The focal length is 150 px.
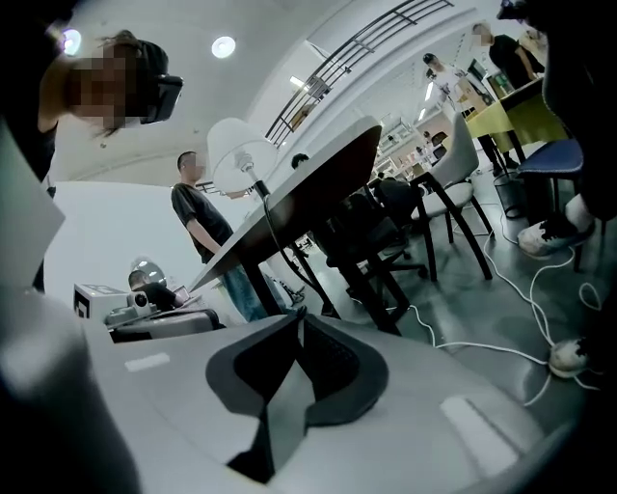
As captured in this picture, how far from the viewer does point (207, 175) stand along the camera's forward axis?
14.650ft

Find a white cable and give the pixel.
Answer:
(486, 345)

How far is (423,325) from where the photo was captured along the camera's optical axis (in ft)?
1.801

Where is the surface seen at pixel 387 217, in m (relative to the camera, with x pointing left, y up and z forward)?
(-0.616, 0.200, 1.019)

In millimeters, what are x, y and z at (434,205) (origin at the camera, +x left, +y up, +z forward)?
(-702, 213, 634)

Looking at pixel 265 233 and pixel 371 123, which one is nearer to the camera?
pixel 371 123

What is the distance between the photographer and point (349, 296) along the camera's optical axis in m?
1.271

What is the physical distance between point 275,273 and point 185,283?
4.107ft

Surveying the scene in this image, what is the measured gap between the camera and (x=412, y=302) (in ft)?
2.387

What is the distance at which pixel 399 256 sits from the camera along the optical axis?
1126 mm

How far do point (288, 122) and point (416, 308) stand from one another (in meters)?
4.381

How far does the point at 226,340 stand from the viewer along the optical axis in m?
0.061

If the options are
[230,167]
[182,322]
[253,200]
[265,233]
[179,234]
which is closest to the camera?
[182,322]

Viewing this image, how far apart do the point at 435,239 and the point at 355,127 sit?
1507 millimetres

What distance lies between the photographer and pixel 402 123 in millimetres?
1983

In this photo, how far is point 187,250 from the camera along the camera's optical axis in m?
1.770

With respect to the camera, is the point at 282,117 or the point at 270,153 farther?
the point at 282,117

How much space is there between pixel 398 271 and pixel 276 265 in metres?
1.590
